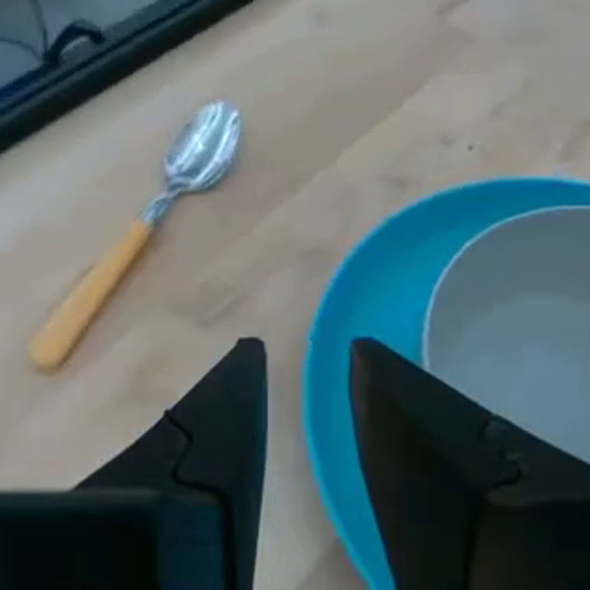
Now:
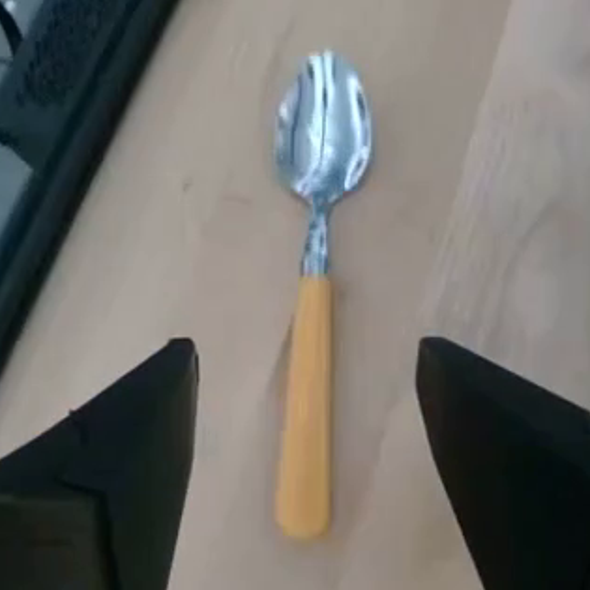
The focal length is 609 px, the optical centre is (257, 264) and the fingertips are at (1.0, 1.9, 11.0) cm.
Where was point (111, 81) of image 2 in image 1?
[100, 66]
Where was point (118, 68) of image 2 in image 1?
[109, 60]
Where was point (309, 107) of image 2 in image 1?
[201, 120]
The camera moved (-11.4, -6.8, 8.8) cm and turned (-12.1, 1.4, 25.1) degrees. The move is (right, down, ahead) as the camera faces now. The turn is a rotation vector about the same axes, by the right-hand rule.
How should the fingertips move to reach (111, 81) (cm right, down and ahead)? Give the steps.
Same point in image 1: (100, 66)
Lens distortion: small
Corrected for the turn = (100, 66) rotated by (12.1, -1.4, -25.1) degrees = (-34, 14)
Shift in x = -34 - 111 = -145 px
Pixels from centre = -34 - 257 = -291 px
Depth = (focal length × move right - pixels from centre × move ahead) / shift = (609 × (-11.4) - (-291) × 8.8) / (-145) = (-6942.6 - (-2560.8)) / (-145) = -4381.8 / (-145) = 30.2 cm
Right of the camera = (x - centre x) × depth / focal length = (111 - 257) × 30.2 / 609 = -7.2 cm
Down from the camera = (y - centre y) × depth / focal length = (81 - 264) × 30.2 / 609 = -9.1 cm
From the fingertips = (right, down, depth) - fingertips = (-7.2, -9.1, 30.2) - (1.0, 1.9, 11.0) = (-8.2, -11.0, 19.2) cm
Between the fingers? no
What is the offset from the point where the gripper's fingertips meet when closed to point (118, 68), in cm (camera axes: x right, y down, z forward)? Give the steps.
Same point in image 1: (109, 60)
Lens distortion: small
Corrected for the turn = (109, 60) rotated by (12.1, -1.4, -25.1) degrees = (-29, 3)
Shift in x = -29 - 118 = -147 px
Pixels from centre = -29 - 257 = -286 px
Depth = (focal length × move right - pixels from centre × move ahead) / shift = (609 × (-11.4) - (-286) × 8.8) / (-147) = (-6942.6 - (-2516.8)) / (-147) = -4425.8 / (-147) = 30.1 cm
Right of the camera = (x - centre x) × depth / focal length = (118 - 257) × 30.1 / 609 = -6.9 cm
Down from the camera = (y - centre y) × depth / focal length = (68 - 264) × 30.1 / 609 = -9.7 cm
From the fingertips = (right, down, depth) - fingertips = (-6.9, -9.7, 30.1) - (1.0, 1.9, 11.0) = (-7.9, -11.6, 19.1) cm
Between the fingers? no
